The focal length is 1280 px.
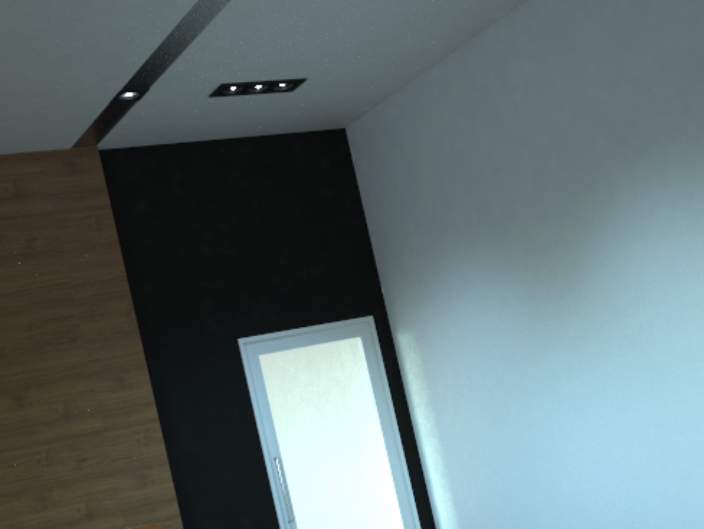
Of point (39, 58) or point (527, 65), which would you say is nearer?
point (39, 58)

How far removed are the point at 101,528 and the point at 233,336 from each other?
1.80m

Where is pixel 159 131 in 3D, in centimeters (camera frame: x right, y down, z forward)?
(-140, -95, 951)

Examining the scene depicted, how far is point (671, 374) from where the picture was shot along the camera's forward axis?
7.59m

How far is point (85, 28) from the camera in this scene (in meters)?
7.16

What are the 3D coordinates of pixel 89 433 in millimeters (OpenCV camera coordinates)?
(-1852, 1190, 8992)

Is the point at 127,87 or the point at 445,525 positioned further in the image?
the point at 445,525

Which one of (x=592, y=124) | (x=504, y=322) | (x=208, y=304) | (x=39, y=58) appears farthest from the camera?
(x=208, y=304)

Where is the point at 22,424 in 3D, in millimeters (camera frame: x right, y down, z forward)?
(-2273, 1102, 8792)

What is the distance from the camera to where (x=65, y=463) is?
349 inches

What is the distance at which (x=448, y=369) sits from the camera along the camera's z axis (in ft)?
31.9

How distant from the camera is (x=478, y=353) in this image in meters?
9.35

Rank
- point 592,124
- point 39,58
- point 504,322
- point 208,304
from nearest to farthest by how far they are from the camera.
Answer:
1. point 39,58
2. point 592,124
3. point 504,322
4. point 208,304

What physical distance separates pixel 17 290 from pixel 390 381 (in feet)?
9.98

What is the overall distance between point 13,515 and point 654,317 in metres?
4.46

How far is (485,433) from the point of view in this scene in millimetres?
9396

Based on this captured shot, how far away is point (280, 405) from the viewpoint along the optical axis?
32.3 ft

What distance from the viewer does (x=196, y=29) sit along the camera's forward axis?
758cm

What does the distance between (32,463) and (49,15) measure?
3319 millimetres

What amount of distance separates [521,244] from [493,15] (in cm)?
151

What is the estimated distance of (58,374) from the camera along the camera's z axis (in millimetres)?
8992

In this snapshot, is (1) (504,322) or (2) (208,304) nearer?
(1) (504,322)

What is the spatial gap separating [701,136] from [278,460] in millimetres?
4190
